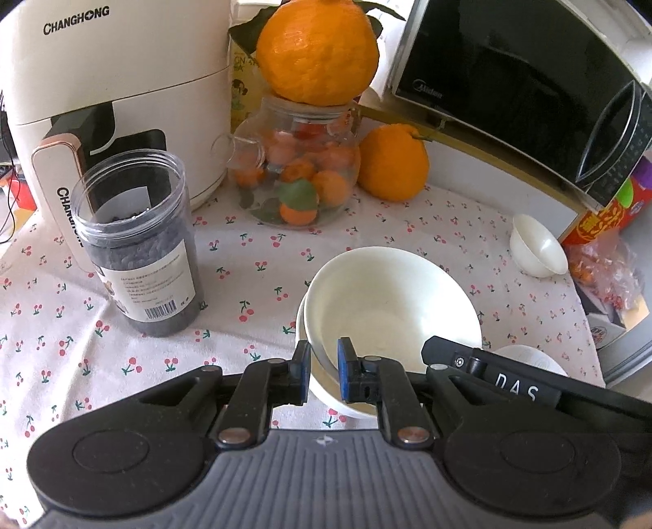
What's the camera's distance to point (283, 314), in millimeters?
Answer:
244
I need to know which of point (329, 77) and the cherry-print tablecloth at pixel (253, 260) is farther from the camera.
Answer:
cherry-print tablecloth at pixel (253, 260)
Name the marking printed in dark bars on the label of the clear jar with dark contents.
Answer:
A barcode
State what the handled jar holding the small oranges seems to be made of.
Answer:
Clear glass or plastic
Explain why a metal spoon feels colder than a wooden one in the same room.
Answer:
Metal conducts heat away from your hand faster than wood does.
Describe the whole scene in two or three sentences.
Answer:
A black two-fingered gripper reaches over a table covered with a small floral or cherry-print cloth, where white bowls are stacked. Behind them are a jar of dark contents, a handled jar of small oranges with a large orange on top, and another orange beside it. A white Changhong appliance stands at the left, and a dark-fronted microwave sits at the upper right.
